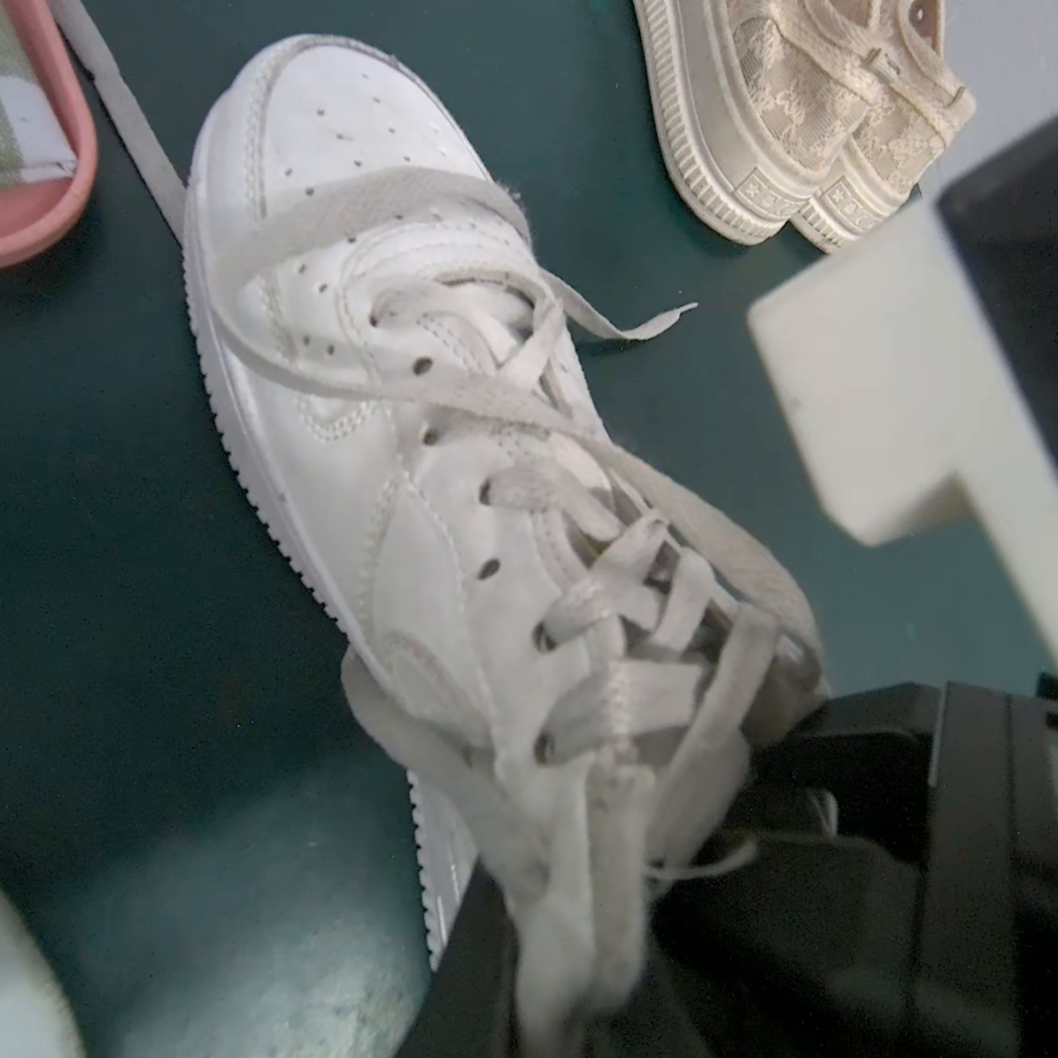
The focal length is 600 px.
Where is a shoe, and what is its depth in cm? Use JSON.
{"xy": [766, 90], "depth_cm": 23.5}
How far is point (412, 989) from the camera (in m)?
0.148
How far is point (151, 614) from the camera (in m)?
0.135
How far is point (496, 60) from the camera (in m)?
0.227
